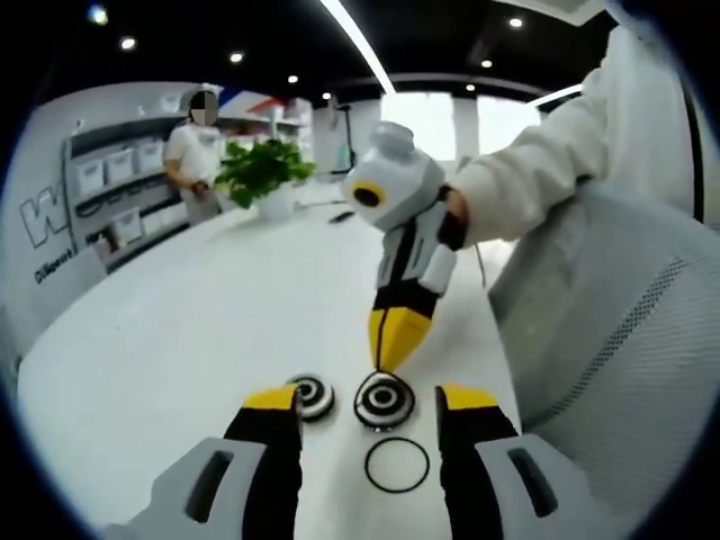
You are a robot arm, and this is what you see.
Point (228,290) sits 35.2 centimetres from the camera.
Of the pair point (530,325) and point (511,125), the one farther out is point (511,125).
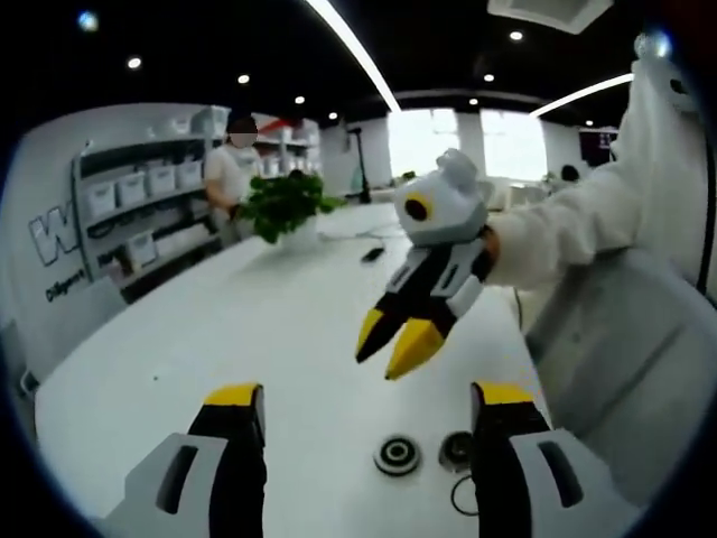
The green plant at (281,202) sits 70.1 centimetres from the camera.
Of the pair point (403,155) and the person at (236,168), the one farther out is point (403,155).
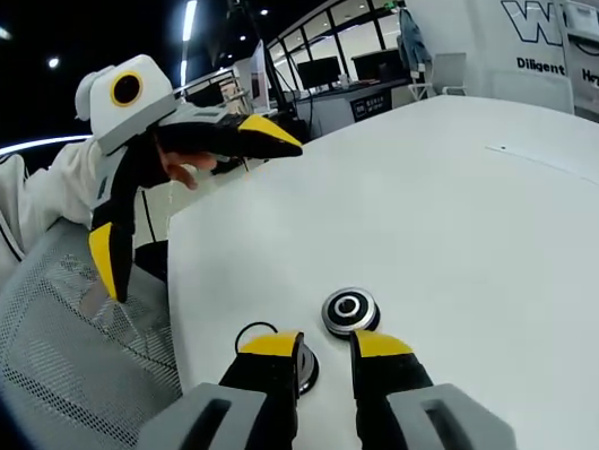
Point (166,89) sits 14.8 centimetres from the camera.
Of the pair point (430,133) and point (348,109), the one farther out is point (348,109).
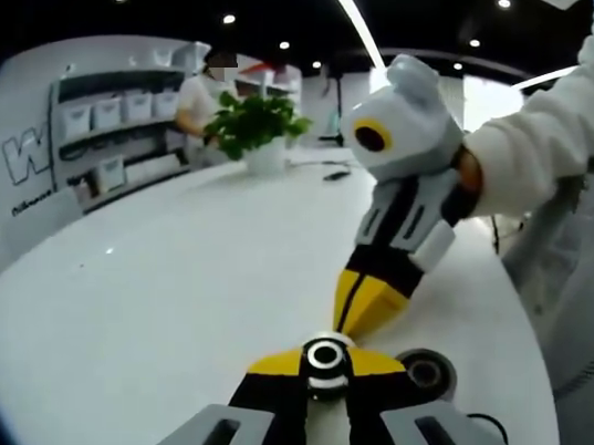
The person at (197,93) sits 120.4 centimetres from the camera.
Of the pair point (128,277) and the potted plant at (253,121), the one farther out is the potted plant at (253,121).
